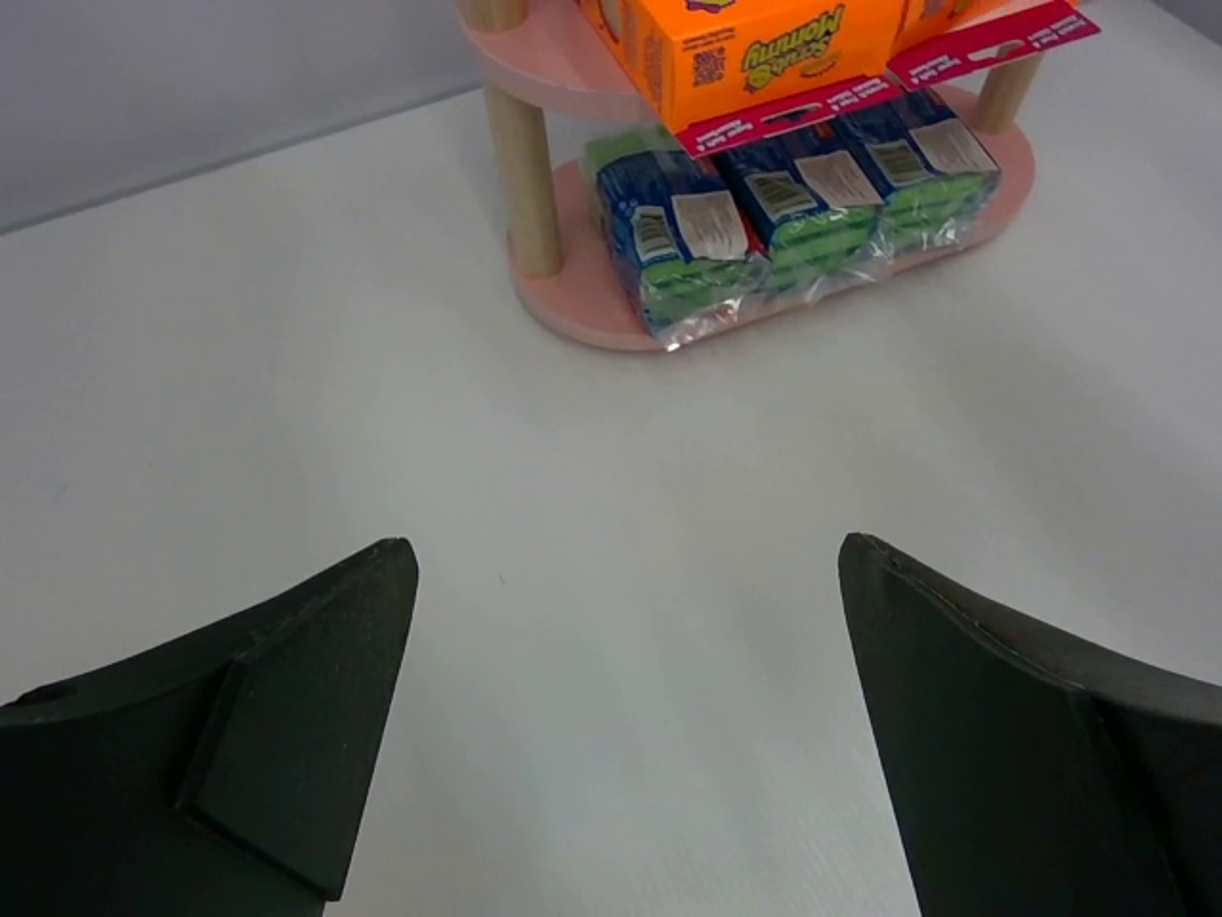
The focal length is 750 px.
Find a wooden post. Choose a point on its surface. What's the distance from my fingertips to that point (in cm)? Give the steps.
Where the fingertips would meet: at (625, 556), depth ~ 14.9 cm
Wooden post: at (520, 132), depth ~ 38.3 cm
Forward = object depth - fingertip depth = 38.3 - 14.9 = 23.4 cm
Right of the fingertips ~ -5.3 cm
Down from the fingertips ~ -18.8 cm
Straight-line distance = sqrt(forward**2 + right**2 + down**2) = sqrt(23.4**2 + (-5.3)**2 + (-18.8)**2) = 30.5 cm
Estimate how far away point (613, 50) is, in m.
0.333
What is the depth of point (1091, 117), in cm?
60.3
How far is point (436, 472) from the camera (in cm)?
45.2
